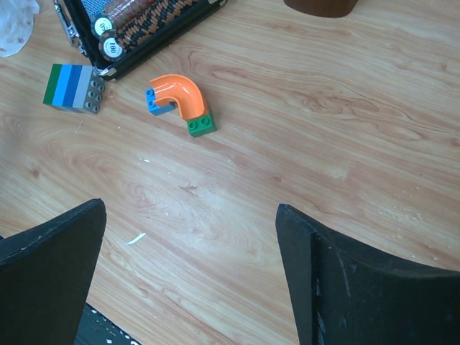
side offset the striped toy block seen at [74, 89]:
left 18.0 centimeters
fingertips to the striped toy block seen at [74, 89] along approach axis:
29.2 centimeters
